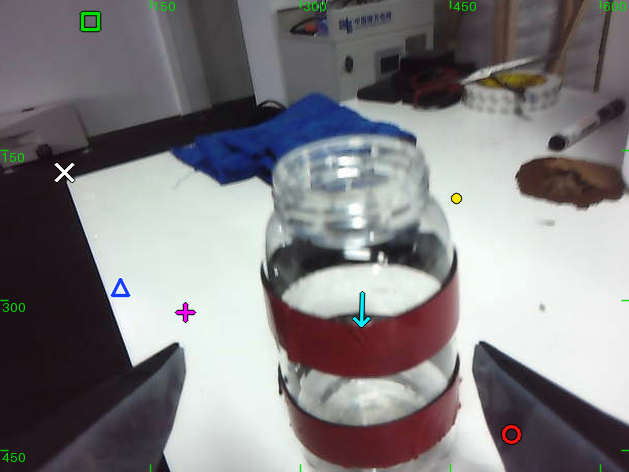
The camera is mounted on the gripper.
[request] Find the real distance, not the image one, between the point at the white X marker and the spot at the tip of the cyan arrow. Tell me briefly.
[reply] 316.2 cm
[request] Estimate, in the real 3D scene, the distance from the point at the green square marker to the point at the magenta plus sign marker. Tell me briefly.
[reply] approx 361.1 cm
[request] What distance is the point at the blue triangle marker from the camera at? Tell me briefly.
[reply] 33.2 cm or so.
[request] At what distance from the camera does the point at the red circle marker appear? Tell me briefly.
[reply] Maybe 7.3 cm.
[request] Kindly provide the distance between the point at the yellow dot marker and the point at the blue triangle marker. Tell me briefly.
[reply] Around 26.9 cm, point to point.
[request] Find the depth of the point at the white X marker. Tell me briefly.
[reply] Depth: 286.2 cm.
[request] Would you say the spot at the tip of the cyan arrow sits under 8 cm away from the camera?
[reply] no
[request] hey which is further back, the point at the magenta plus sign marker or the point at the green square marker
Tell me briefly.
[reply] The point at the green square marker, I'd say.
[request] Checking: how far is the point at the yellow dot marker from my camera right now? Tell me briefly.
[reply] Close to 38.5 cm.
